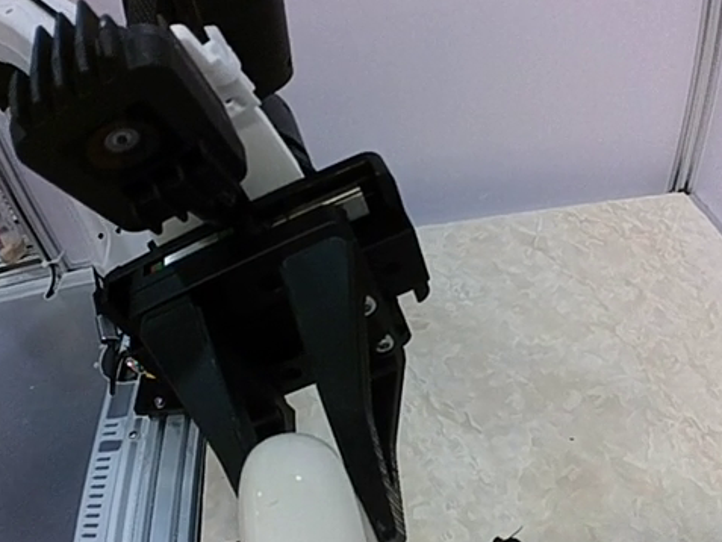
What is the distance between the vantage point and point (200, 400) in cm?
12.5

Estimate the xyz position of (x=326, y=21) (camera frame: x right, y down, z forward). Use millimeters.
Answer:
(-41, -296, 566)

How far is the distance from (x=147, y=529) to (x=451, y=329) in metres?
0.379

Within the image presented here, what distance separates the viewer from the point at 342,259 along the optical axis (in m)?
0.131

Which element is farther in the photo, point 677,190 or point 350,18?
point 677,190

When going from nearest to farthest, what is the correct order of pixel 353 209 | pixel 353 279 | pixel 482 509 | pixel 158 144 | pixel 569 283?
pixel 158 144 < pixel 353 279 < pixel 353 209 < pixel 482 509 < pixel 569 283

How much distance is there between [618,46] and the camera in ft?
1.970

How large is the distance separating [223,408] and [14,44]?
34.8 centimetres

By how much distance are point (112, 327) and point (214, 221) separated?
0.563m

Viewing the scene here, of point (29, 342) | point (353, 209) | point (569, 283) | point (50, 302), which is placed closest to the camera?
point (353, 209)

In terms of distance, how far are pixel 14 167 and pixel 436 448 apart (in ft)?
2.233

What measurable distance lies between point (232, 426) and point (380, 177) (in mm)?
81

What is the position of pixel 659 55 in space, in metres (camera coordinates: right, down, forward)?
(0.421, -0.313, 0.608)

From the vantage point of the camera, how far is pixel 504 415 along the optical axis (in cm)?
46.8

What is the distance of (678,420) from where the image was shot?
427 millimetres

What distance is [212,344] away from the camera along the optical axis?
0.433 feet

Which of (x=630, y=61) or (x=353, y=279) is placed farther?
(x=630, y=61)

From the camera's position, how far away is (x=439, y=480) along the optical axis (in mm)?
426

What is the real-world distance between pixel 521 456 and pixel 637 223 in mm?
406

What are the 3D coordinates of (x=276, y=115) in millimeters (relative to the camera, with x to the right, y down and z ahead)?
(-37, -68, 216)

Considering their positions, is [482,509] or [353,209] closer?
[353,209]

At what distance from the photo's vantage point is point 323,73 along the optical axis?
1.995 ft

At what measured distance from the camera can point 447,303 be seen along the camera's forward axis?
1.935ft
